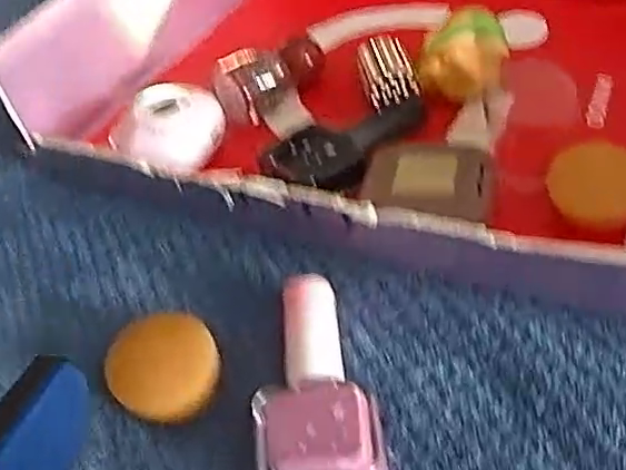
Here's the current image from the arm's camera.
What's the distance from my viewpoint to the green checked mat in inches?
not visible

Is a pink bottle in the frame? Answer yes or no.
yes

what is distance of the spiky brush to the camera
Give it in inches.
12.1

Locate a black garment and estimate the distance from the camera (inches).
not in this picture

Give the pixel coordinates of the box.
(477,273)

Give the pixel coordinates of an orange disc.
(162,364)

